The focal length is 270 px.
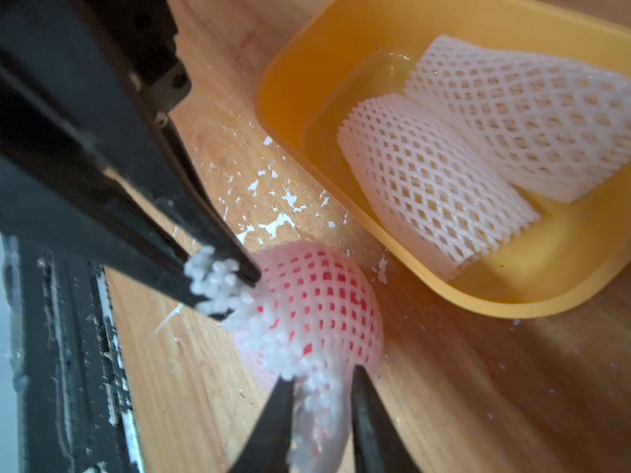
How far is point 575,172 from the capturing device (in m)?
0.14

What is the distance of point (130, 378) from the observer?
0.807 ft

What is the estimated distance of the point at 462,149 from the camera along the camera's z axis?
16.2 centimetres

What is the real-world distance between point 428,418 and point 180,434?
18.8cm

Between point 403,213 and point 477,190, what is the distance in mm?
43

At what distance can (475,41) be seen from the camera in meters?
0.19

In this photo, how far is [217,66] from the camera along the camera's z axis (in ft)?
1.15

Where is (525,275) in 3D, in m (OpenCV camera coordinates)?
(0.135, 0.023, 0.167)

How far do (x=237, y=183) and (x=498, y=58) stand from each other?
0.23 meters

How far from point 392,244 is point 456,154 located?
7.3cm

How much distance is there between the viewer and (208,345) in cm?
23.0

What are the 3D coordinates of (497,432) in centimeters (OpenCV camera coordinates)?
(10.5, 10.5, 15.2)

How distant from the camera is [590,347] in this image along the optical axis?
5.86 inches

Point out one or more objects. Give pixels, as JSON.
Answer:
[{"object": "mesh", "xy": [322, 302]}, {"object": "yellow tray", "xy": [527, 302]}]

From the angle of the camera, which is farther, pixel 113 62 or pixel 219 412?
pixel 219 412

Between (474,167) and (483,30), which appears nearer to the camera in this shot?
(474,167)

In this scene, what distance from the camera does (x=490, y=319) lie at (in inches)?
6.65

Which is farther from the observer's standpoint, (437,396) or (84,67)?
(437,396)
